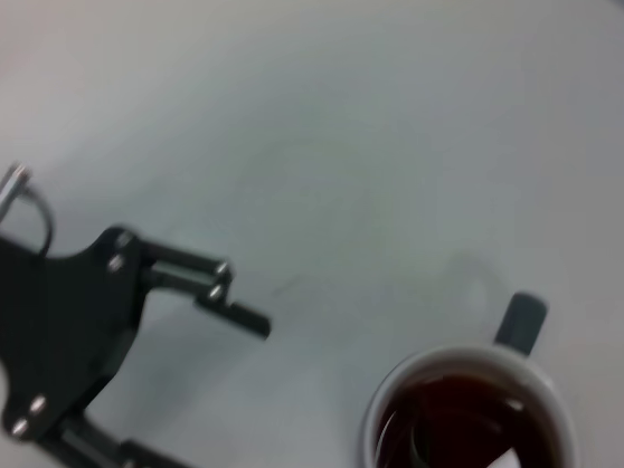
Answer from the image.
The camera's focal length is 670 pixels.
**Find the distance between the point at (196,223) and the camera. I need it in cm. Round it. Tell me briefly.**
The point at (196,223) is at a depth of 41 cm.

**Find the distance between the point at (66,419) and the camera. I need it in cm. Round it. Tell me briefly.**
The point at (66,419) is at a depth of 26 cm.

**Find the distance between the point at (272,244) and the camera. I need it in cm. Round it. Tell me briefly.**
The point at (272,244) is at a depth of 40 cm.

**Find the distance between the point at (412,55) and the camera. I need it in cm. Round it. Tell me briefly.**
The point at (412,55) is at a depth of 44 cm.

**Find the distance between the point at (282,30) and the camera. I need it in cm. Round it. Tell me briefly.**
The point at (282,30) is at a depth of 46 cm.

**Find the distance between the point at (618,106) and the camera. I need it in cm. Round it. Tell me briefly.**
The point at (618,106) is at a depth of 40 cm.

